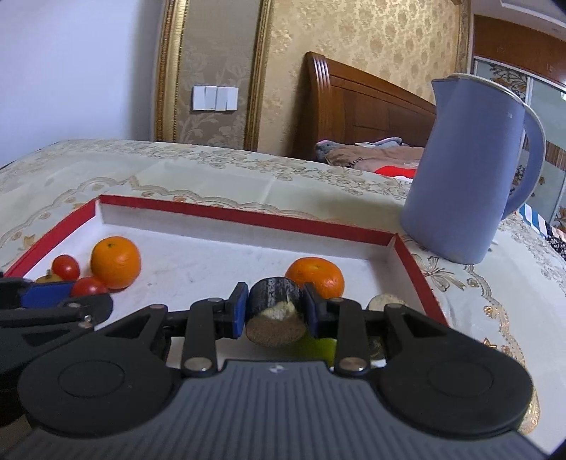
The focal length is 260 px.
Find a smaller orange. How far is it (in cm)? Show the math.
Location: (317, 270)
Endpoints: (292, 263), (344, 288)
Apparent span = sqrt((344 - 292)**2 + (288 - 263)**2) = 58 px
True span ~ 4.2 cm
Distance from the camera = focal length * true span / apparent span = 260 * 4.2 / 58 = 18.8 cm
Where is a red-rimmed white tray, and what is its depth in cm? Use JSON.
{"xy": [195, 249], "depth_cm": 23.6}
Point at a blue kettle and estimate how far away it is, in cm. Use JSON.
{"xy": [458, 198], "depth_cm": 26.2}
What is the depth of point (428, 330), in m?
0.070
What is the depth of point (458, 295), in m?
0.218
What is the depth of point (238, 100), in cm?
90.9
